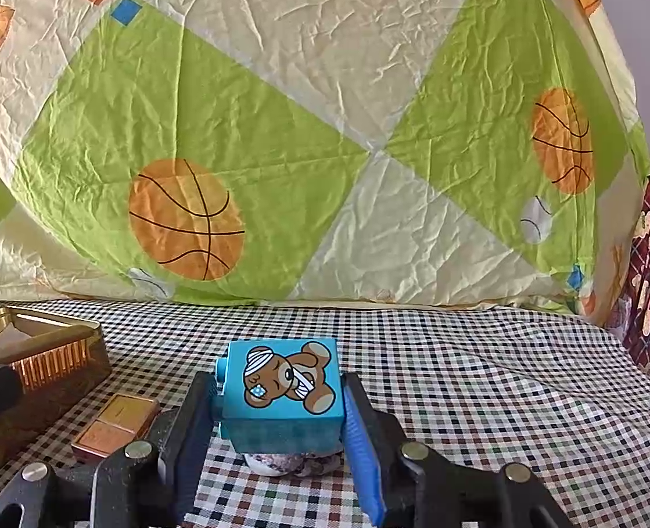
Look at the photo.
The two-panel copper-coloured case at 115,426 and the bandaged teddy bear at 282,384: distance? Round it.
around 0.18 meters
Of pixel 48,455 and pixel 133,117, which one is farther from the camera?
pixel 133,117
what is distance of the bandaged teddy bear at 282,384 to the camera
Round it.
around 0.11 meters
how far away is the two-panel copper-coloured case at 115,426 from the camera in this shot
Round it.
around 0.20 meters
